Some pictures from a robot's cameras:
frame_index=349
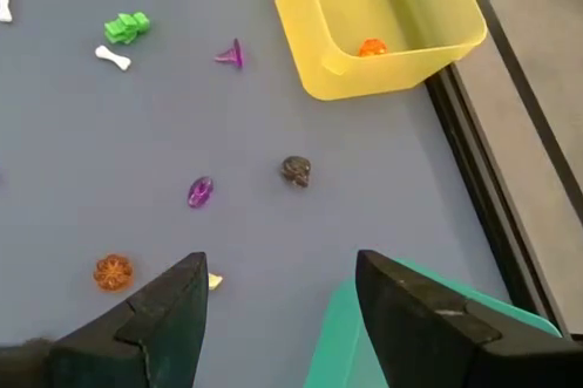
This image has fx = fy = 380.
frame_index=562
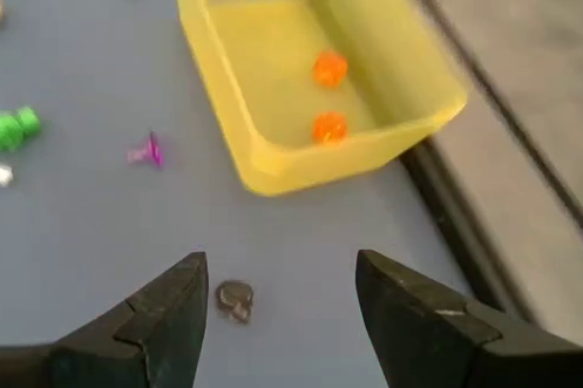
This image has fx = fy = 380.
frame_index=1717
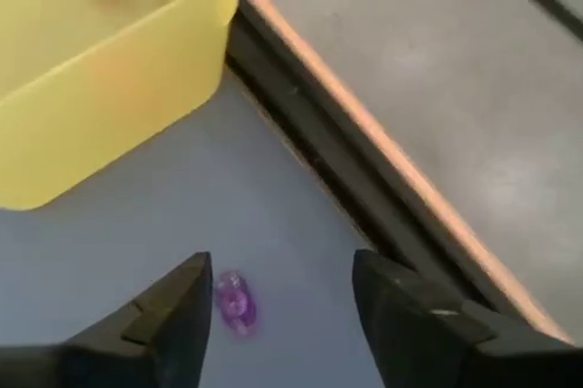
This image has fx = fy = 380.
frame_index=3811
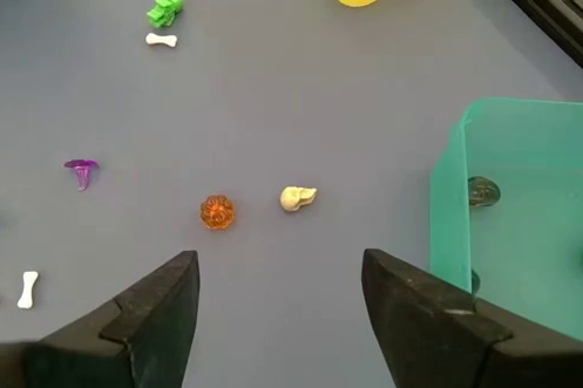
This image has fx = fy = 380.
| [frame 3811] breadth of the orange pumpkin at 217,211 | 22 mm. |
